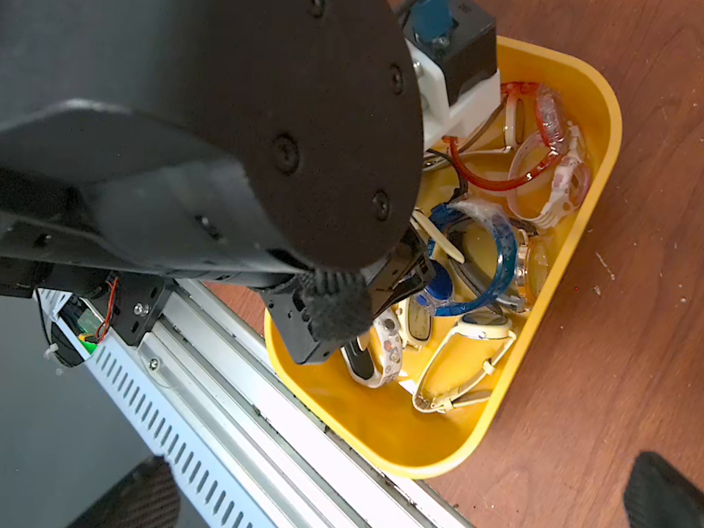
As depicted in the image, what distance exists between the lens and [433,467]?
24.3 cm

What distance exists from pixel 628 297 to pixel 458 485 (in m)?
0.155

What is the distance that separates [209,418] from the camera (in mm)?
403

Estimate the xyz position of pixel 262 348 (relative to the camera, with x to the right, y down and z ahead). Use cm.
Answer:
(-7.1, 6.2, 39.3)

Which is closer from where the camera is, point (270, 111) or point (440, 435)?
point (270, 111)

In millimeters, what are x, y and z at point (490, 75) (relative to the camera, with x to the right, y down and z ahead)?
(61, -78, 192)

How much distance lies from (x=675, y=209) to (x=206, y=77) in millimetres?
296

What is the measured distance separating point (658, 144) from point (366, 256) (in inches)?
10.85

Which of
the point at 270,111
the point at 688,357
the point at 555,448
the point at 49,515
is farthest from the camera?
the point at 49,515

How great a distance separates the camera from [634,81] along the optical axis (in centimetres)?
28.3

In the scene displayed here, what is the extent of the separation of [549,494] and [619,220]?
16.3 centimetres

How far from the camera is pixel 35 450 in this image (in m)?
0.492

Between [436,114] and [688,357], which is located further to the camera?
[688,357]

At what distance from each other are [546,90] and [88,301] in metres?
0.460

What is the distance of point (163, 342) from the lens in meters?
0.443

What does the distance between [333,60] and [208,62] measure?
0.025 metres

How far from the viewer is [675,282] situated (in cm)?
25.6

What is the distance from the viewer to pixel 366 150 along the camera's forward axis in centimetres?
8.7

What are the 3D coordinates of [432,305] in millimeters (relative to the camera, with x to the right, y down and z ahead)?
(53, 24, 298)

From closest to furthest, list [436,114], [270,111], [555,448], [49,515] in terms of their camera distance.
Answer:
[270,111], [436,114], [555,448], [49,515]

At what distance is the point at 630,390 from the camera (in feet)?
0.854

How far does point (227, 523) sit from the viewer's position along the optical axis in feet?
1.235

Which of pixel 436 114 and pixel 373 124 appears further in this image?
pixel 436 114
